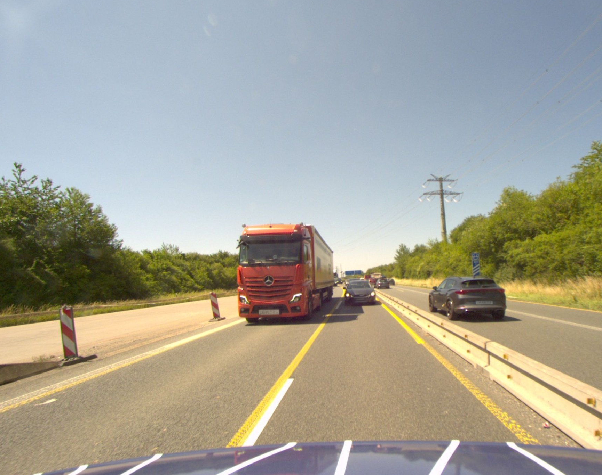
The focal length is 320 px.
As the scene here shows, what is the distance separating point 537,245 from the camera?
19.3m

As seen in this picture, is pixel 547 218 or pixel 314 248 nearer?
pixel 314 248

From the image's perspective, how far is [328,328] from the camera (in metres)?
10.5

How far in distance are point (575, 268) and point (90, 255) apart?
45.7 m

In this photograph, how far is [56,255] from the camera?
118 ft

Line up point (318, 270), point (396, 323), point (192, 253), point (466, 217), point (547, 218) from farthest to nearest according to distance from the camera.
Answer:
1. point (192, 253)
2. point (466, 217)
3. point (547, 218)
4. point (318, 270)
5. point (396, 323)

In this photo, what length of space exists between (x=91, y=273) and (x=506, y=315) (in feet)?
141

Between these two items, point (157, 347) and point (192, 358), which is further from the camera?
point (157, 347)

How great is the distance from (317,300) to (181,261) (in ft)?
167

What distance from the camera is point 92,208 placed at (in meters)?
41.9

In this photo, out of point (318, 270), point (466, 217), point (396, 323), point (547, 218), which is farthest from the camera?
point (466, 217)

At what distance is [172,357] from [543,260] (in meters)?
23.4

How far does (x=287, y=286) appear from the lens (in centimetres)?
1122

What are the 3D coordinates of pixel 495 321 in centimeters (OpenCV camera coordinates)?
(497, 211, 719)

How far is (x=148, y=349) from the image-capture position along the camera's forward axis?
8.89 m

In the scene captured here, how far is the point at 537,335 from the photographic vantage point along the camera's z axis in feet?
23.8

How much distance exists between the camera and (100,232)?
4094 cm

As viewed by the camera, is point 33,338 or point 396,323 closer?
point 396,323

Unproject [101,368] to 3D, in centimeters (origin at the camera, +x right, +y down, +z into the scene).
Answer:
(-406, 278, 698)

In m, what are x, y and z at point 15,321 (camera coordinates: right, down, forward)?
(-19.52, 6.16, 24.86)

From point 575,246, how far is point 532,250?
12.0 feet

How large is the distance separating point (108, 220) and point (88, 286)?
331 inches

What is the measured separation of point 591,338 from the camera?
21.3 feet
